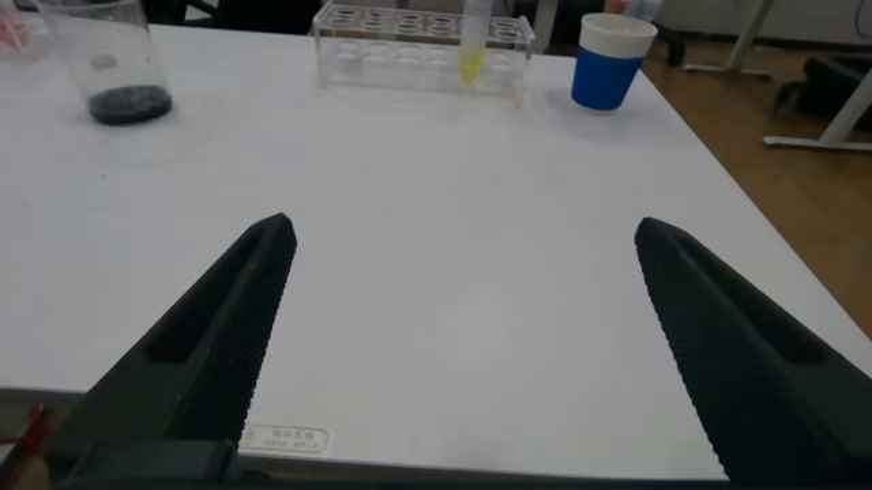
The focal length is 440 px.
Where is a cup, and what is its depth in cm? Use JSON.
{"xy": [616, 38], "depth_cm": 44.1}
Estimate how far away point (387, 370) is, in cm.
25.0
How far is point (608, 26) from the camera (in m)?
0.48
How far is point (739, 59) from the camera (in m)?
2.62
